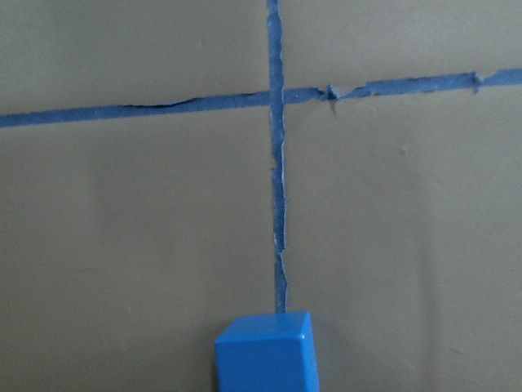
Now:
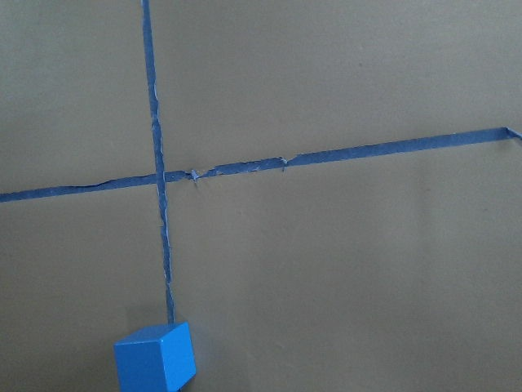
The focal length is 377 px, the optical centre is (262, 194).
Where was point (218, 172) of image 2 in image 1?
[370, 92]
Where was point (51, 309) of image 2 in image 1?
[84, 287]
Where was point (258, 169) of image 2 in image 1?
[436, 89]
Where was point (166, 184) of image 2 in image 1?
[286, 106]
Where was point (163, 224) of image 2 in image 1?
[277, 165]
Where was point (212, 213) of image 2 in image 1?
[358, 151]
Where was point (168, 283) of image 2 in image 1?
[279, 253]
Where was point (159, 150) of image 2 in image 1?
[277, 57]
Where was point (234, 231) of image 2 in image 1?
[392, 179]
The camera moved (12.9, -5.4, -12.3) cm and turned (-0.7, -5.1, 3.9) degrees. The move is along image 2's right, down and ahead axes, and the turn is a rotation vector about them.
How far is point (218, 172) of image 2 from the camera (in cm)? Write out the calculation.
Match in image 1: (370, 92)
Lens distortion: small
With the camera's turn undone = (370, 92) rotated by (0.7, 5.1, -3.9) degrees = (400, 75)
Disparity in x = 400 - 218 = 182 px
Pixels from centre = 400 - 262 = 138 px
Depth = (focal length * move right - pixels from centre * move ahead) / disparity = (377 * 12.9 - 138 * (-12.3)) / 182 = (4863.3 - (-1697.4)) / 182 = 6560.7 / 182 = 36.0 cm
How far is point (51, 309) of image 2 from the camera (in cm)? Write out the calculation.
Match in image 1: (84, 287)
Lens distortion: small
With the camera's turn undone = (84, 287) rotated by (0.7, 5.1, -3.9) degrees = (130, 289)
Disparity in x = 130 - 51 = 79 px
Pixels from centre = 130 - 262 = -132 px
Depth = (focal length * move right - pixels from centre * move ahead) / disparity = (377 * 12.9 - (-132) * (-12.3)) / 79 = (4863.3 - 1623.6) / 79 = 3239.7 / 79 = 41.0 cm
